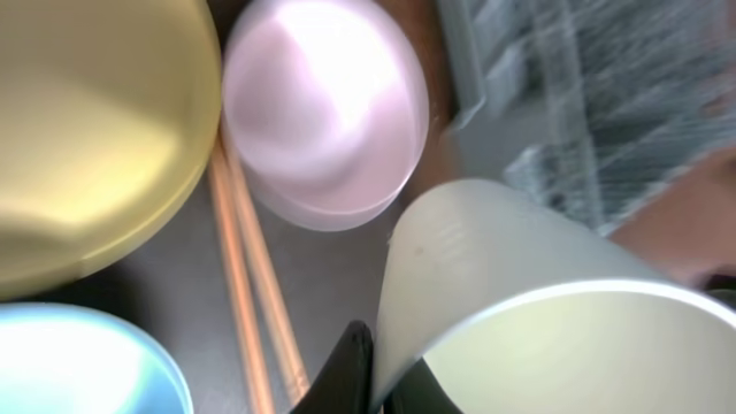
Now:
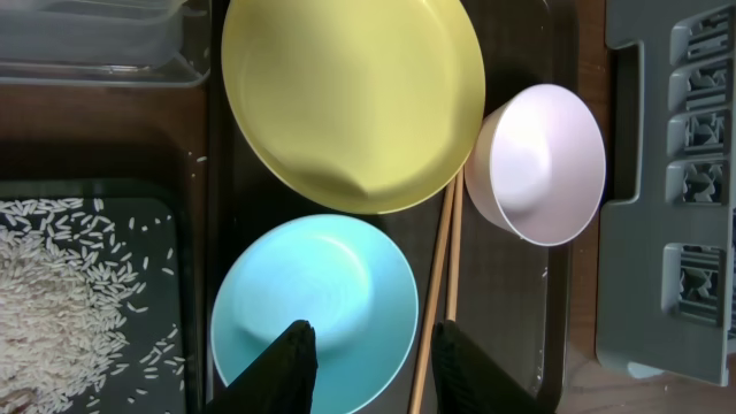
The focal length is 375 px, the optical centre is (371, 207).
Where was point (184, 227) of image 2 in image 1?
out of view
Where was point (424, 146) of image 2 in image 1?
[155, 131]
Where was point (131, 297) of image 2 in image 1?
out of view
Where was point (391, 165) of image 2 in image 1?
[105, 175]
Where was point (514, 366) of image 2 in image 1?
hidden
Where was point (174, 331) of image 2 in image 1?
out of view
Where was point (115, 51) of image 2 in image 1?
out of view
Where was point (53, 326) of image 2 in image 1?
out of view
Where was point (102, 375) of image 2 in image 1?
out of view
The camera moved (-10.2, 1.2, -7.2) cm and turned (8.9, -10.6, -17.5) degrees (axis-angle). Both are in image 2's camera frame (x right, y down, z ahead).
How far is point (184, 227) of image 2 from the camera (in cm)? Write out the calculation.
In image 1: out of view, so can't triangulate
Estimated depth ≈ 22.2 cm
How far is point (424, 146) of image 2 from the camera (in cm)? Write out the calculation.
In image 1: (155, 131)
Lens distortion: small
Without the rotation = (155, 131) rotated by (-8.9, 10.6, 17.5) degrees = (263, 148)
Shift in x = 263 − 424 = -161 px
Pixels from centre = 263 − 371 = -108 px
Depth = (focal length × move right − pixels from centre × move ahead) ÷ shift = (375 × (-10.2) − (-108) × (-7.2)) ÷ (-161) = (-3825 − 777.6) ÷ (-161) = -4602.6 ÷ (-161) = 28.6 cm
